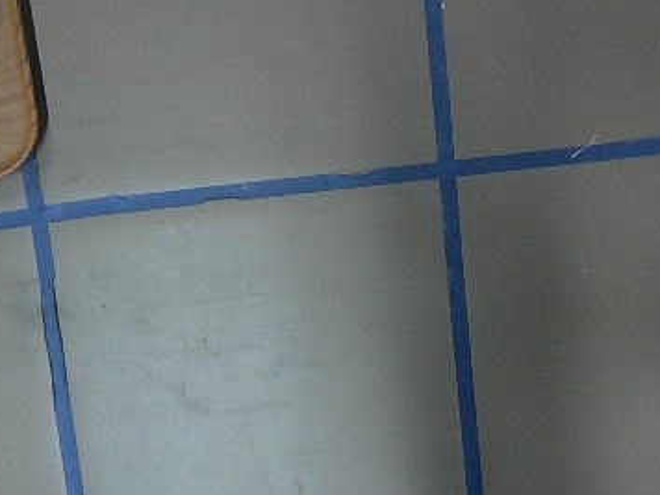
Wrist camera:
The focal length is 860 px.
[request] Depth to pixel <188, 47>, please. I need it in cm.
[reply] about 49.4 cm
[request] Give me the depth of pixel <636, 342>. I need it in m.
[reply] about 0.514 m
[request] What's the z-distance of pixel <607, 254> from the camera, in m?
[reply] about 0.509 m
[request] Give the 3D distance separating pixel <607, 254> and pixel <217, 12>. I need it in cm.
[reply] about 26.7 cm
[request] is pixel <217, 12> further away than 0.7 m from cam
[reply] no
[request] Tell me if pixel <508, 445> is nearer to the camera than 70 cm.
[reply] yes
